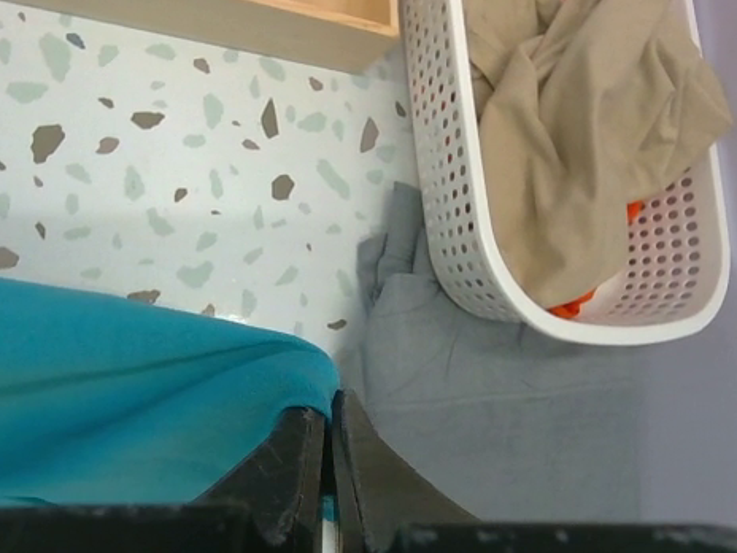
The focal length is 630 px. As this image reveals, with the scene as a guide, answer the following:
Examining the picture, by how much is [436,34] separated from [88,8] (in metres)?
0.208

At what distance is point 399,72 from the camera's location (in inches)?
18.55

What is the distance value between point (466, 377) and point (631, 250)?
0.207m

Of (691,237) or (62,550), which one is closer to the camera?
(62,550)

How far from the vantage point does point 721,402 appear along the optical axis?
1.554 ft

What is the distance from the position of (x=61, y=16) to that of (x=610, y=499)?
50.8 centimetres

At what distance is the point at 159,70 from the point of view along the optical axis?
379 millimetres

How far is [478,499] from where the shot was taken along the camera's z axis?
423 millimetres

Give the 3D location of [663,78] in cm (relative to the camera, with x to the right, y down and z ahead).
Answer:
(19.6, -13.1, 43.7)

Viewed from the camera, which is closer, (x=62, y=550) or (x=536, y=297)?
(x=62, y=550)

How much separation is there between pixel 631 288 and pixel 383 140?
0.233m

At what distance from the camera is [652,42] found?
17.02 inches

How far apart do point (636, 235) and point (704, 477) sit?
196 millimetres

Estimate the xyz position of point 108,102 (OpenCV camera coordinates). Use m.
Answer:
(-0.150, -0.100, 0.360)

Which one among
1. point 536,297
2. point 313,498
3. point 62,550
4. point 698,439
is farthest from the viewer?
point 698,439

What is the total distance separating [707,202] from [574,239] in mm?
151

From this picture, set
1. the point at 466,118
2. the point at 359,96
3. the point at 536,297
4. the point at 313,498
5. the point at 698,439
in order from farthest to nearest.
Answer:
1. the point at 698,439
2. the point at 359,96
3. the point at 536,297
4. the point at 466,118
5. the point at 313,498

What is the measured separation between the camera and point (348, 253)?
424 mm

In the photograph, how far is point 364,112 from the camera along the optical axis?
1.475 feet

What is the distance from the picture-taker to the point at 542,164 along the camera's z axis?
0.419 m

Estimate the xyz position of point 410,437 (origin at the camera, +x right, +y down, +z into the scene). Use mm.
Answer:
(26, 102, 389)

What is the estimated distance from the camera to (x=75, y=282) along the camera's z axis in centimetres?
33.4

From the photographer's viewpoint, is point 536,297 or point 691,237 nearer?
point 536,297
